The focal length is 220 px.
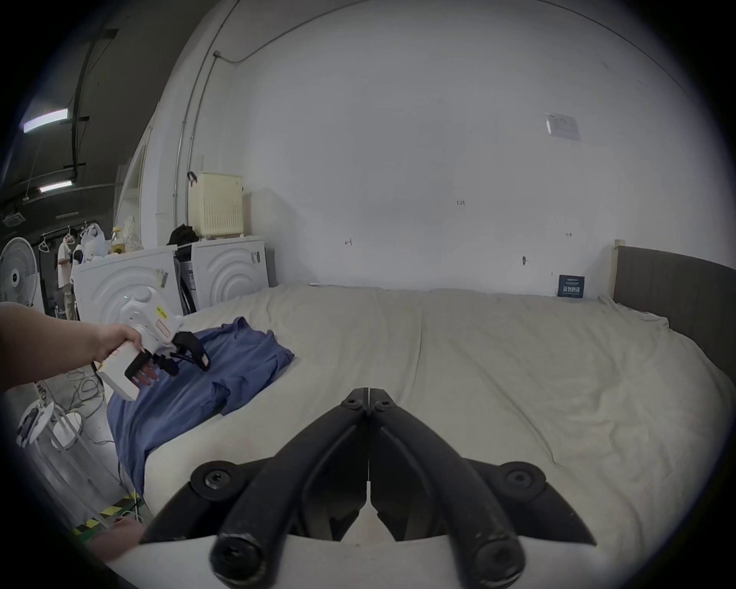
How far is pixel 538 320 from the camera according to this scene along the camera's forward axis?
58.2 cm

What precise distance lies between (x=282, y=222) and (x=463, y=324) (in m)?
1.371

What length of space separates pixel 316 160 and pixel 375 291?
37.45 inches

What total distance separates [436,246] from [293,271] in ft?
3.226

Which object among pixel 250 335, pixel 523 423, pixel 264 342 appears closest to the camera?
pixel 523 423

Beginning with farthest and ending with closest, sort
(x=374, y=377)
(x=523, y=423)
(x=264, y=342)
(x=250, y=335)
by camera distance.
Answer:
1. (x=250, y=335)
2. (x=264, y=342)
3. (x=374, y=377)
4. (x=523, y=423)

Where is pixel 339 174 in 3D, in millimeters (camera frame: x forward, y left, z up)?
(1194, 170, 732)

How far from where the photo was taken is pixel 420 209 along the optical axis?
1.074m

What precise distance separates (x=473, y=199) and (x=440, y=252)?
333 millimetres

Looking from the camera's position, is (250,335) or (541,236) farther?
(541,236)

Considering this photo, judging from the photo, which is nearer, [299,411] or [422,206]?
[299,411]

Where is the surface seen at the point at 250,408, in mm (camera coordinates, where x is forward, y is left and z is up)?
(299, 195, -190)

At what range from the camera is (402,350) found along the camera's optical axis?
1.590 ft

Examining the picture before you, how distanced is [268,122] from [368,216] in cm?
126.3

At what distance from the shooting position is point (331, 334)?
58.5cm

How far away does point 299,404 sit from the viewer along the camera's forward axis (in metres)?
0.318

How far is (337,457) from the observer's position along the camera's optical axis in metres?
0.064

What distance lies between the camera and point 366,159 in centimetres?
111.2

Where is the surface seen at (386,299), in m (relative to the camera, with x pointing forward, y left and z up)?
(0.906, -0.078, -0.020)

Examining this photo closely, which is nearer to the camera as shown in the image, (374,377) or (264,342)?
(374,377)

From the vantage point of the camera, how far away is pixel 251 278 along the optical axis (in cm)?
128.3

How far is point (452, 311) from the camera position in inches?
28.36

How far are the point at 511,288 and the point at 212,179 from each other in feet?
6.391
